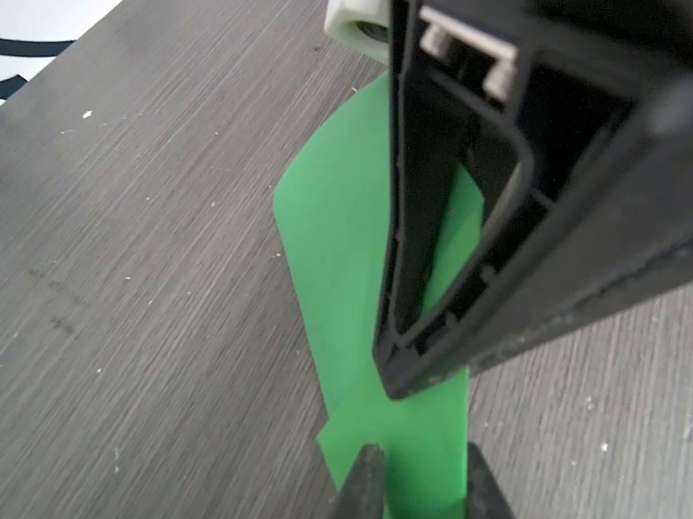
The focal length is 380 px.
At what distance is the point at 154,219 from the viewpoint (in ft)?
0.78

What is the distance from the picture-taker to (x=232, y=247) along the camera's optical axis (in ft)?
0.68

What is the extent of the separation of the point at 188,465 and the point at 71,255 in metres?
0.15

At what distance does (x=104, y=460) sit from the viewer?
17.5 cm

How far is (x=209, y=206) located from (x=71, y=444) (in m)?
0.12

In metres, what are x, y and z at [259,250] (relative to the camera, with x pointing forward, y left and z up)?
(0.200, 0.041, 0.005)

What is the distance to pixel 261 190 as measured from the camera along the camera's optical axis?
0.723 ft

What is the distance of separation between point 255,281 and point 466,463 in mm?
133

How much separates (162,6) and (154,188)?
229 millimetres

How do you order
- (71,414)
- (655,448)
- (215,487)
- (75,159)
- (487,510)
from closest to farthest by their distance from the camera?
1. (487,510)
2. (655,448)
3. (215,487)
4. (71,414)
5. (75,159)

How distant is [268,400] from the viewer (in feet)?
0.53

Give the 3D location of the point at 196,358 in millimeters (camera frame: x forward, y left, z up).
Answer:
(182, 63, -40)

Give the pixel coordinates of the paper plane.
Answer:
(341, 254)

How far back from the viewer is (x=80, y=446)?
182 mm

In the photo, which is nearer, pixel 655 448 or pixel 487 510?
pixel 487 510

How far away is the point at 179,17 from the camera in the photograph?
1.184ft

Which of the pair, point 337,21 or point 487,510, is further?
point 337,21

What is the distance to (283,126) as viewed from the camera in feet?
0.79
